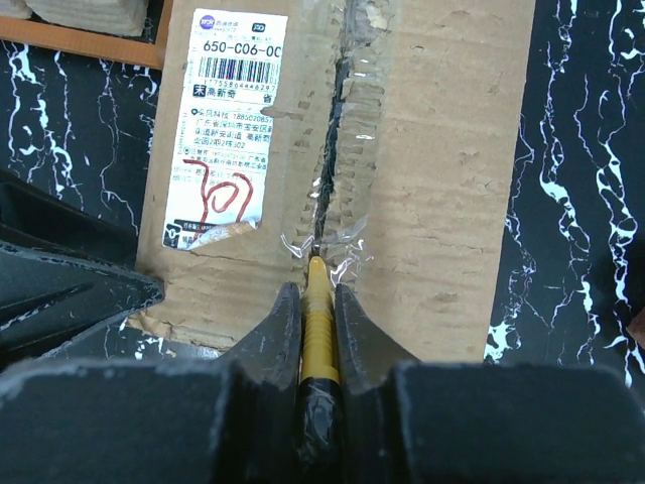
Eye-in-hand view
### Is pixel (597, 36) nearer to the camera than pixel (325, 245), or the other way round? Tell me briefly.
Looks like pixel (325, 245).

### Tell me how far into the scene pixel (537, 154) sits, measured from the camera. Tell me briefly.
Somewhere near 15.1 inches.

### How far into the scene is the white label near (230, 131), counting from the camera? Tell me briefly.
Maybe 7.9 inches.

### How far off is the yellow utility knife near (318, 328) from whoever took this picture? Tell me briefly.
Around 4.5 inches.

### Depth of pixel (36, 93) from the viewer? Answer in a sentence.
It's roughly 15.7 inches from the lens.

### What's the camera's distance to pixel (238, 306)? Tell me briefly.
7.8 inches or so.

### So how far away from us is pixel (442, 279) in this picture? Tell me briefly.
Somewhere near 7.7 inches.

